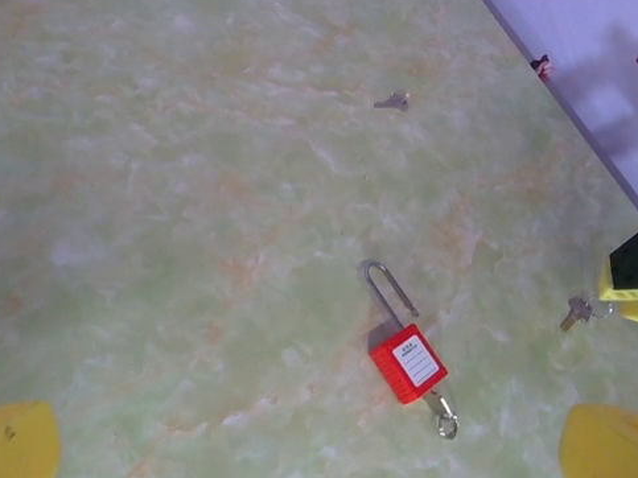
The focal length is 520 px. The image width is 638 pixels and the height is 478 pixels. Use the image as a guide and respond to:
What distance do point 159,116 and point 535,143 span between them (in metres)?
0.44

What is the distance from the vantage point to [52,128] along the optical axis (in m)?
0.36

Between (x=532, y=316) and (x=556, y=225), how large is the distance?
0.429 feet

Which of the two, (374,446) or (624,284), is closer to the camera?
(374,446)

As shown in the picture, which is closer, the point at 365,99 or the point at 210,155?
the point at 210,155

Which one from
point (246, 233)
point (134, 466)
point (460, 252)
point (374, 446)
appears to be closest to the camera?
point (134, 466)

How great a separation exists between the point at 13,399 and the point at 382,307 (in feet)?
0.85

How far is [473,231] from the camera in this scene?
500 mm

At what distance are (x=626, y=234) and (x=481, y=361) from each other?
0.31 m

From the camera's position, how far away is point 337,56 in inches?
21.02

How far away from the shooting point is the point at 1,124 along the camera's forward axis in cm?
34.6

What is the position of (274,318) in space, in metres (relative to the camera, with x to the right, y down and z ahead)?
(-0.032, 0.057, 0.369)

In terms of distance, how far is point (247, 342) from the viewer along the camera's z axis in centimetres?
35.2

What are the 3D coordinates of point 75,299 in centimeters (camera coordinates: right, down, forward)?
(-15.1, 3.7, 31.6)

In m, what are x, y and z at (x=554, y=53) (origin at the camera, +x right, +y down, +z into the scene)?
(0.323, -0.255, 0.718)

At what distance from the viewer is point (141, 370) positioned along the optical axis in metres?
0.31

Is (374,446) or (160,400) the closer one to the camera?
(160,400)

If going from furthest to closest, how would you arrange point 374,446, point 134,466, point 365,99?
point 365,99 → point 374,446 → point 134,466

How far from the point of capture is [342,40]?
55.0 cm

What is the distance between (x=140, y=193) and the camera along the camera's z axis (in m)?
0.37

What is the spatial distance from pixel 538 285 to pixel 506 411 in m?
0.14

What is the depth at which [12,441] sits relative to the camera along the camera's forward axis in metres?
0.08

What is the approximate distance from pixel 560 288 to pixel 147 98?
1.386 feet
